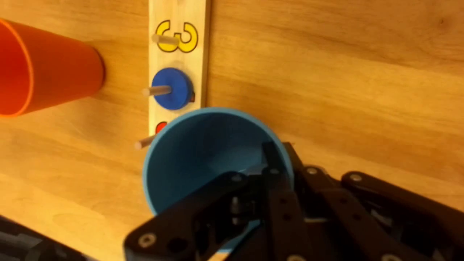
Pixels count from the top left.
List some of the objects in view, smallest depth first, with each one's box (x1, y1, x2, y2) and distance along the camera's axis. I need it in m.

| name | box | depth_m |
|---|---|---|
| orange plastic cup | [0, 19, 104, 117] | 0.210 |
| wooden peg board | [149, 0, 210, 135] | 0.227 |
| blue wooden disc | [152, 68, 193, 110] | 0.231 |

